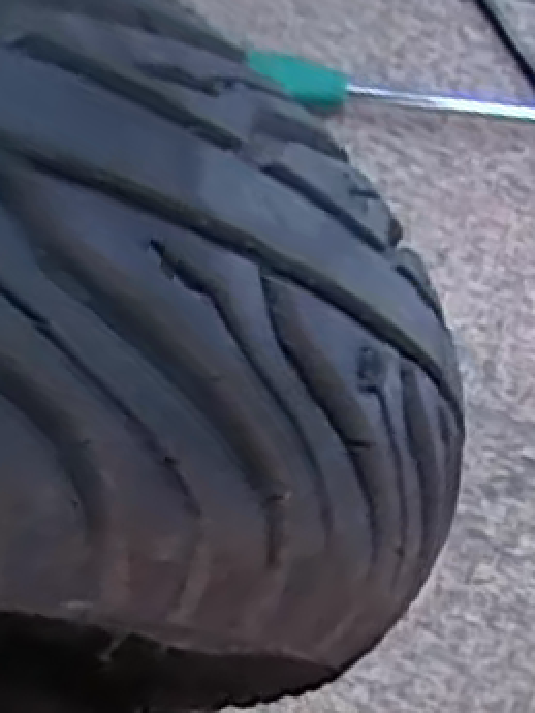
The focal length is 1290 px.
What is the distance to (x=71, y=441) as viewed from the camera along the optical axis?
5.73 inches

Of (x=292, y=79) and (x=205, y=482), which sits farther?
(x=292, y=79)

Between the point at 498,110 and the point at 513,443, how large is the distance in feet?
0.49

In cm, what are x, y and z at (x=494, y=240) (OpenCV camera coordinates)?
(10.0, -5.0, 56.4)

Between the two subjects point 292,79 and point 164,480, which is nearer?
point 164,480

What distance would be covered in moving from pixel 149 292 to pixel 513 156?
0.45 meters

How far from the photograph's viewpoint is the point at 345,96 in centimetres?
57.8

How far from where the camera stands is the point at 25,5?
14.3cm

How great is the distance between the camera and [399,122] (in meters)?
0.58

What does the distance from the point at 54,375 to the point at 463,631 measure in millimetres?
400

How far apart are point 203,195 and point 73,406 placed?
0.03 metres

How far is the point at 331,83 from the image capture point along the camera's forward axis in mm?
576

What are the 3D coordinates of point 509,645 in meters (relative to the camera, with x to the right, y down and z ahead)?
(0.097, 0.116, 0.510)

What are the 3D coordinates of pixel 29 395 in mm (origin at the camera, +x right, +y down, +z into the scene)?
(-26, 4, 140)

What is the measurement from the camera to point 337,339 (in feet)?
0.58

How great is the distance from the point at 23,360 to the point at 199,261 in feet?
0.09

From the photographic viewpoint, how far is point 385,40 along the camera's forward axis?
59.6cm

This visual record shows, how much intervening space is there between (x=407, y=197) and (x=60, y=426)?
1.453ft

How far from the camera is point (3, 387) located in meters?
0.14

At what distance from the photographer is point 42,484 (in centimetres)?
14.5
